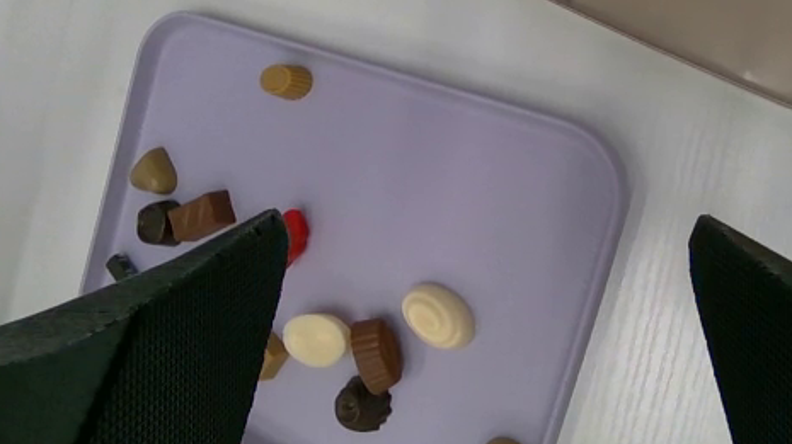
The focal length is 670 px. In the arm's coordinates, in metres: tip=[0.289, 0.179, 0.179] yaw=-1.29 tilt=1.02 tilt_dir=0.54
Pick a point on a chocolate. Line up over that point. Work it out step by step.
Chocolate: pixel (361, 409)
Going straight down, the gripper lands at: (633, 221)
Error right in the image ≈ -0.131 m
Error up in the image ≈ -0.094 m
Image right, in the arm's axes = (cos(yaw), sin(yaw)) = (cos(-1.29), sin(-1.29)) = (0.277, -0.961)
Image up, in the arm's axes = (-sin(yaw), cos(yaw)) = (0.961, 0.277)
Move = error right × image right + error up × image up = -0.131 × (0.277, -0.961) + (-0.094) × (0.961, 0.277) = (-0.127, 0.100) m
New position = tip + move = (0.289, 0.179) + (-0.127, 0.100) = (0.162, 0.279) m
Distance to move = √((-0.127)² + 0.100²) = 0.162 m
Lined up to begin with (within 0.02 m)? 0.162 ≥ 0.02, so no
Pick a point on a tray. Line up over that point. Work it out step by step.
Tray: pixel (421, 179)
Going straight down, the gripper lands at: (633, 221)
Error right in the image ≈ -0.107 m
Error up in the image ≈ 0.019 m
Image right, in the arm's axes = (cos(yaw), sin(yaw)) = (cos(-1.29), sin(-1.29)) = (0.277, -0.961)
Image up, in the arm's axes = (-sin(yaw), cos(yaw)) = (0.961, 0.277)
Move = error right × image right + error up × image up = -0.107 × (0.277, -0.961) + 0.019 × (0.961, 0.277) = (-0.011, 0.108) m
New position = tip + move = (0.289, 0.179) + (-0.011, 0.108) = (0.278, 0.287) m
Distance to move = √((-0.011)² + 0.108²) = 0.109 m
Lined up to begin with (within 0.02 m)? 0.109 ≥ 0.02, so no
